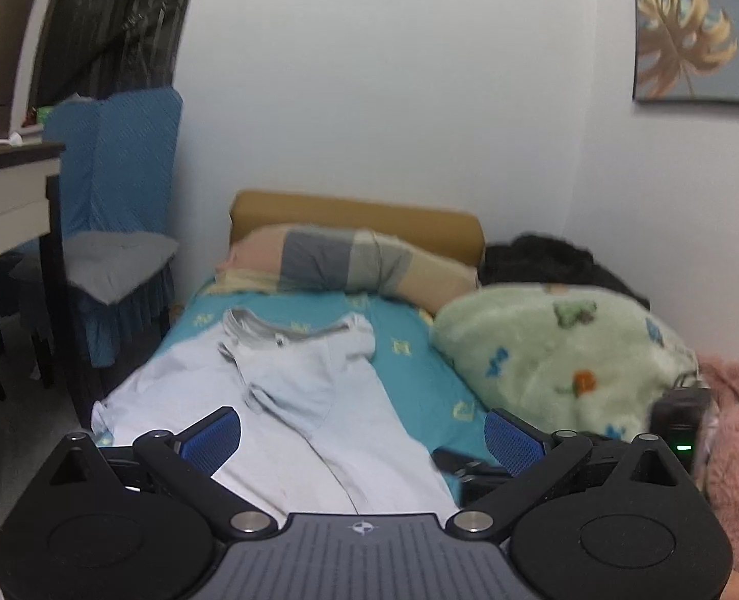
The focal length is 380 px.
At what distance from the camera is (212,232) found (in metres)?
1.335

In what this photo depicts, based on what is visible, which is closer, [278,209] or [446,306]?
[446,306]

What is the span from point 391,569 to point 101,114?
152.8 centimetres

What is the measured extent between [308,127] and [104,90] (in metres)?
0.976

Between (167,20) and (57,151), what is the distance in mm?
951

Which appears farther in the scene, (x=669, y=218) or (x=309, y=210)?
(x=309, y=210)

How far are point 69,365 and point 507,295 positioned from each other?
3.500 ft

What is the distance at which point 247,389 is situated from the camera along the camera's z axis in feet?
1.721

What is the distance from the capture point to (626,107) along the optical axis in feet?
3.130

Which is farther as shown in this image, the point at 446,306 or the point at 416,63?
the point at 416,63

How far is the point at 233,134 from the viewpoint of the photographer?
121.9cm

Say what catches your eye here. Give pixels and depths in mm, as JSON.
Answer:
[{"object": "teal bedsheet", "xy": [411, 352], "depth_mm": 742}, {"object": "white T-shirt", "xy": [284, 398], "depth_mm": 518}, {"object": "green fleece blanket", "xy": [564, 352], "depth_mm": 536}, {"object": "tan headboard", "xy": [360, 215], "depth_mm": 1237}, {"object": "striped pillow", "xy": [350, 266], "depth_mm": 950}, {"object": "blue-covered chair", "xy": [115, 250], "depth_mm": 929}]

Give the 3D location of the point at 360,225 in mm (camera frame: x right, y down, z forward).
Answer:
(-30, -239, 1214)

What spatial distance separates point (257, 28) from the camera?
1.075m

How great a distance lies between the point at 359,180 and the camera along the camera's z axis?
1.299m

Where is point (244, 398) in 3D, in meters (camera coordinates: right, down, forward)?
(-0.178, 0.139, 0.515)

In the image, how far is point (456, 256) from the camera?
126.7 cm

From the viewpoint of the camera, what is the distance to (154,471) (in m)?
0.072
